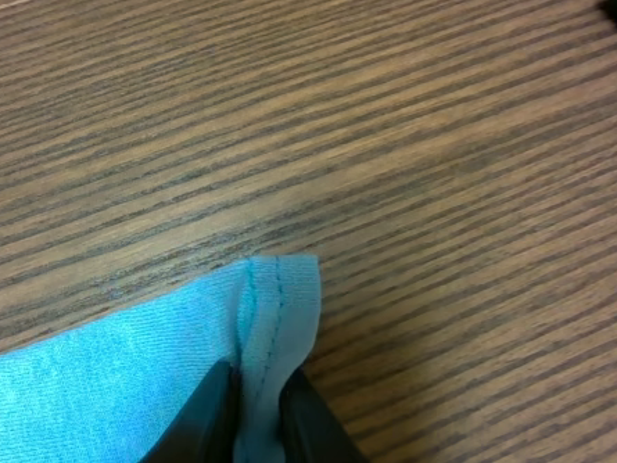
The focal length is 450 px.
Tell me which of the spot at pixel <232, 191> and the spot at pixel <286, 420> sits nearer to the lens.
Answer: the spot at pixel <286, 420>
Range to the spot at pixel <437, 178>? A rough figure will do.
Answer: about 12cm
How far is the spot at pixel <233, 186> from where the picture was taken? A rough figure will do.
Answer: about 11cm
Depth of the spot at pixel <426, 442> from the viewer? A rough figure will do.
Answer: about 10cm
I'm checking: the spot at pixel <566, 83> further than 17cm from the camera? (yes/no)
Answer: no
